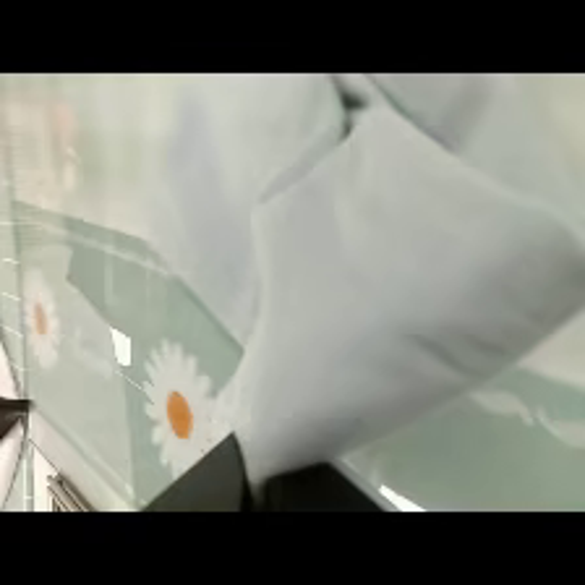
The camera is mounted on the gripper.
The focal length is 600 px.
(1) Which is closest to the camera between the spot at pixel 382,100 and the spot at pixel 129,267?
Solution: spot at pixel 382,100
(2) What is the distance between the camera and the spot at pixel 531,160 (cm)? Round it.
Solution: 23
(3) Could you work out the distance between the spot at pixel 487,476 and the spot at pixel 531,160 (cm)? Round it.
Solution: 14
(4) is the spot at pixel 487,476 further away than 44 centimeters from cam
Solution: No.
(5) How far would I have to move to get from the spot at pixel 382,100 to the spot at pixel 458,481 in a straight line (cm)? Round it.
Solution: 18
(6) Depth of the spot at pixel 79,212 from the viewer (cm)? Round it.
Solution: 59
